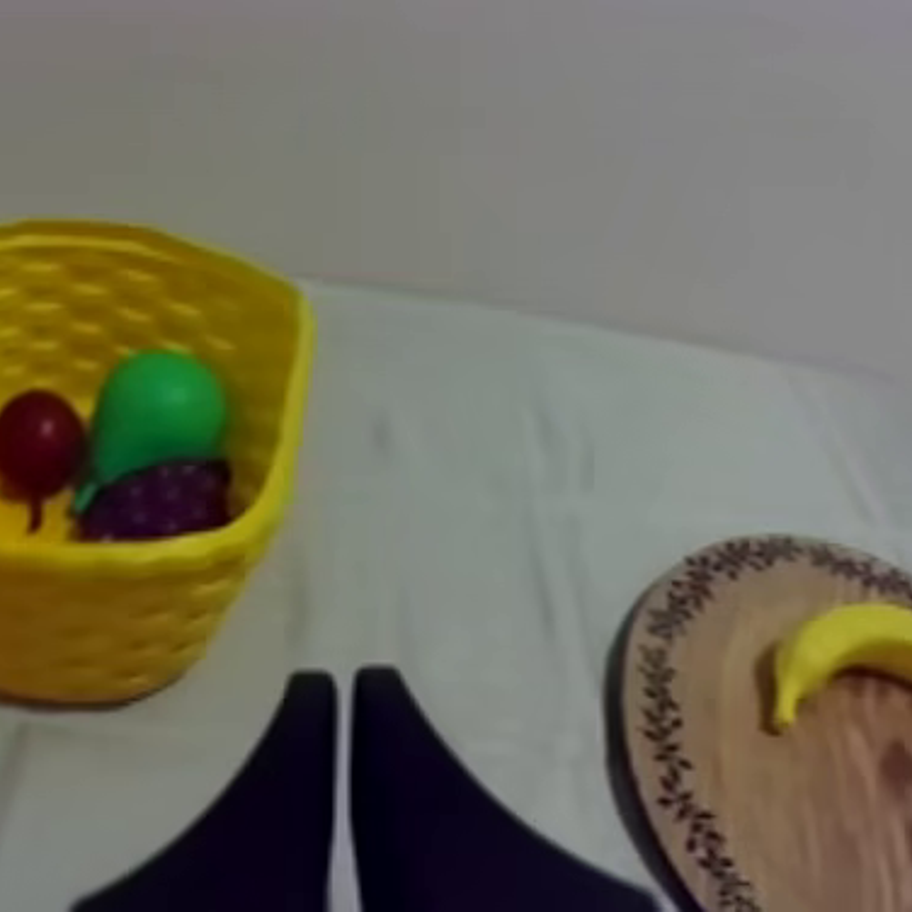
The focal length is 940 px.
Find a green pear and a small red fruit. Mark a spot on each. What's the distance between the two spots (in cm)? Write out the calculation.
Green pear: pixel (156, 413), depth ≈ 43.1 cm
Small red fruit: pixel (40, 442), depth ≈ 42.2 cm
Gap in the image plane ≈ 5.6 cm
Depth gap = 43.1 − 42.2 = 0.9 cm
Distance = √(gap in the image plane² + depth gap²) = √(5.6² + 0.9²) = 5.7 cm
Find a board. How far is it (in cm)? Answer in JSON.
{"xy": [867, 811], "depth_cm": 36.3}
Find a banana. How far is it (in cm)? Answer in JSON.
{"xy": [867, 648], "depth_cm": 41.9}
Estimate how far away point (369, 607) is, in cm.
43.7
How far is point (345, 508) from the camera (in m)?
0.487
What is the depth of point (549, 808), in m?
0.360
